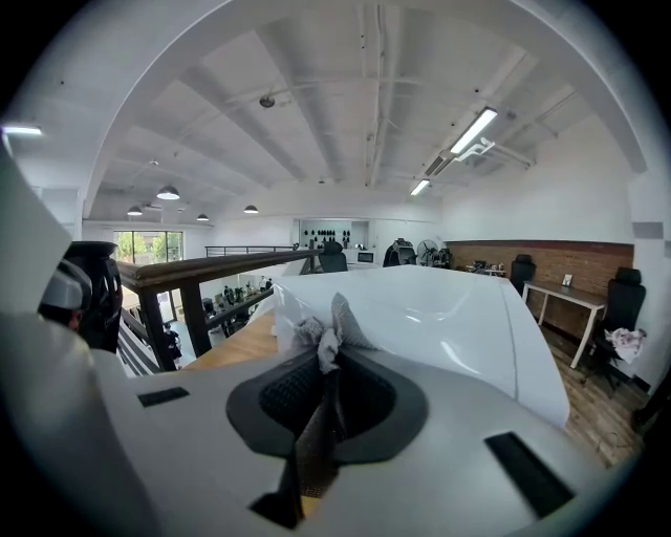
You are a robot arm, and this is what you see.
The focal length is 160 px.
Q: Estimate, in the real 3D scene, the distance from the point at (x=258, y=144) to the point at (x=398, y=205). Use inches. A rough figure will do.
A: around 188 in
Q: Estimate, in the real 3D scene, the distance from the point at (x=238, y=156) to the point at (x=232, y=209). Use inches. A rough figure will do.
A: around 97 in
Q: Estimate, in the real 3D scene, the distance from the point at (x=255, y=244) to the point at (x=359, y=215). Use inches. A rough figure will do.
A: around 156 in
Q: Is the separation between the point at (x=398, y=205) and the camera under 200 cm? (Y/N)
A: N
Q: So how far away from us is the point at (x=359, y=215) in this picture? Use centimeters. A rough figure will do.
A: around 555 cm
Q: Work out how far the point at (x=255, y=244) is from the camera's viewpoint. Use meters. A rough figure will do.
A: around 5.52 m
